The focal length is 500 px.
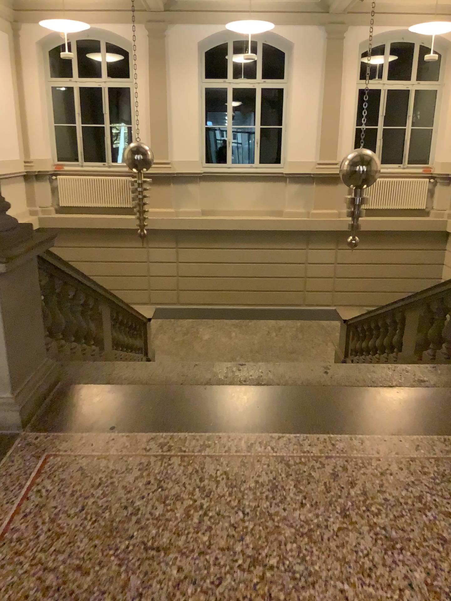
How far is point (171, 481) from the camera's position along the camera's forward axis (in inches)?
83.7

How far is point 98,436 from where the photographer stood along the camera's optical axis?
244cm

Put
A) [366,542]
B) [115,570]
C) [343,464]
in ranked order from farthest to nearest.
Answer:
1. [343,464]
2. [366,542]
3. [115,570]

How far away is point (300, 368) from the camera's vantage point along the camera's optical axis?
326 centimetres

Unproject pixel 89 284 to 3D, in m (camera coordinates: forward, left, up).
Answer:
(4.22, 1.14, 0.08)

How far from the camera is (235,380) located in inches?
119

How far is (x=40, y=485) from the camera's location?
2.08 m

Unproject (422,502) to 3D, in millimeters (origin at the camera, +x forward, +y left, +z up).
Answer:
(2018, -802, -843)

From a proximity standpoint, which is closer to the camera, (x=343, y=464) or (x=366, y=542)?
(x=366, y=542)

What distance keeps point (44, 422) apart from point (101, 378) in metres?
0.54

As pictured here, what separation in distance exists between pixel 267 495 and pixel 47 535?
86cm

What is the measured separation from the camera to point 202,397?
284 centimetres

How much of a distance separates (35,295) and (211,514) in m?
1.46

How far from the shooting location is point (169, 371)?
320cm

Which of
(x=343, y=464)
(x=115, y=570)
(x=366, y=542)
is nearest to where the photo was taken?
(x=115, y=570)

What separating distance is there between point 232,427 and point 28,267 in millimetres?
1335

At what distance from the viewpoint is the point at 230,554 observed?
68.7 inches

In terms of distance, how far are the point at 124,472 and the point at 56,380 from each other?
102 cm

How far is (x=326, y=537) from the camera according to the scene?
182 cm

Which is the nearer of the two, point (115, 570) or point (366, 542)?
point (115, 570)

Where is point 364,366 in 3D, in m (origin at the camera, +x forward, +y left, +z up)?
(3.29, -0.92, -0.48)

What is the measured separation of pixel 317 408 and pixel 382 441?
1.36ft
